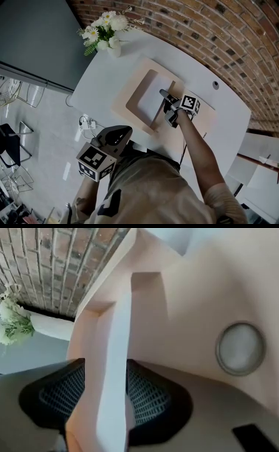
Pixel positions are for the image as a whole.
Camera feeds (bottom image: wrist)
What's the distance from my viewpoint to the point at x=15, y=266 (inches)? Approximately 8.4 inches.
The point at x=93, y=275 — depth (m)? Its depth is about 0.370 meters.
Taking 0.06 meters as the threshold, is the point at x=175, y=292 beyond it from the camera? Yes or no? Yes
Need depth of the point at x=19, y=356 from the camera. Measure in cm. Roughly 48.5 centimeters.
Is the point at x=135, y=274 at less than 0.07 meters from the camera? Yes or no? No
